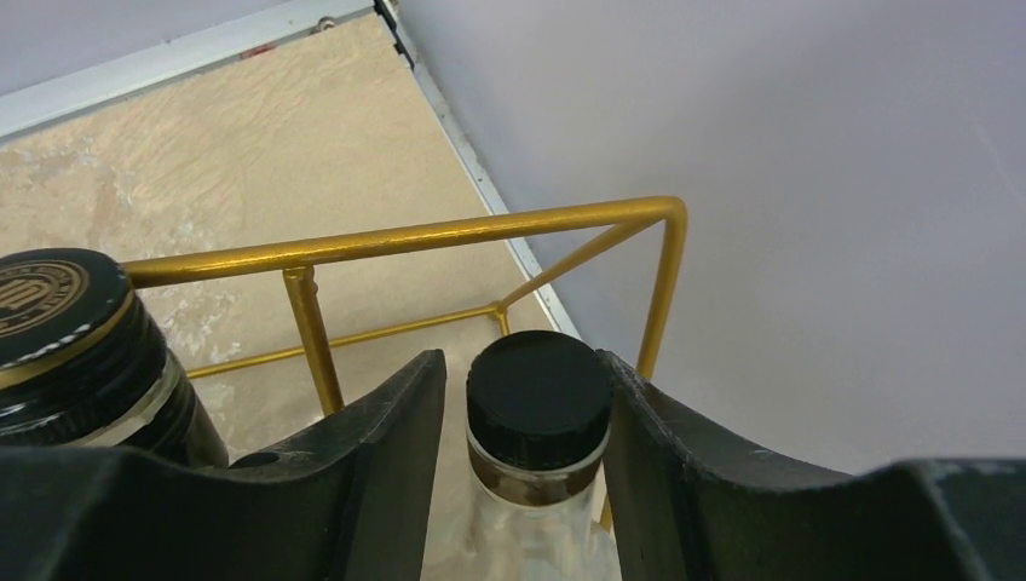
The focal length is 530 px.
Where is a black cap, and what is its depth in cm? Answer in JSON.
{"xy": [540, 392], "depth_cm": 10.1}
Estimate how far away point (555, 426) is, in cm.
9.5
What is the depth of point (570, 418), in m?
0.097
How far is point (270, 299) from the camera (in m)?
0.290
